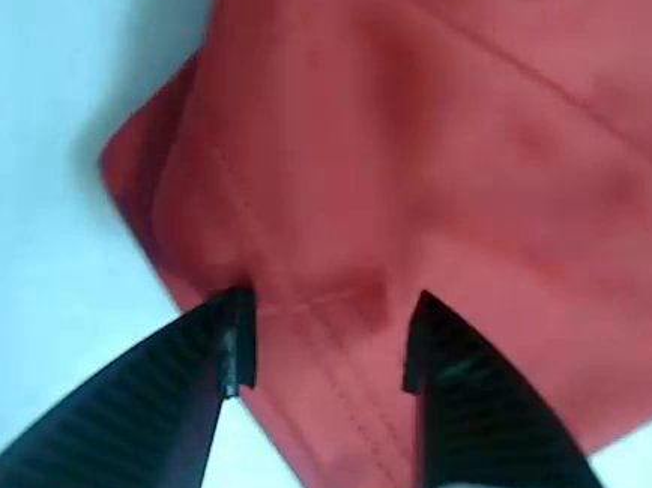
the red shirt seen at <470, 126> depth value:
129 mm.
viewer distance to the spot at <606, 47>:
129 mm.
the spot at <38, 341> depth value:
133 mm.
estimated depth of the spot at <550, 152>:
133 mm.
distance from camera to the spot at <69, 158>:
123 mm.
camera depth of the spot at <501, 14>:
124 mm.
